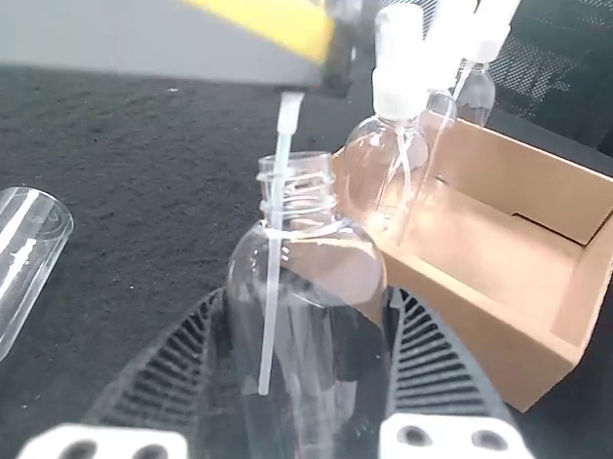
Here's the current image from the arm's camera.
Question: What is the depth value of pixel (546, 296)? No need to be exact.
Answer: 26 cm.

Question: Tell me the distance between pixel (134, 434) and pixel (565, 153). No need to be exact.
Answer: 39 cm.

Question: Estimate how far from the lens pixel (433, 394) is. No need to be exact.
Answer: 9 cm.

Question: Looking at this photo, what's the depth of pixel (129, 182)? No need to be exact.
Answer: 30 cm.

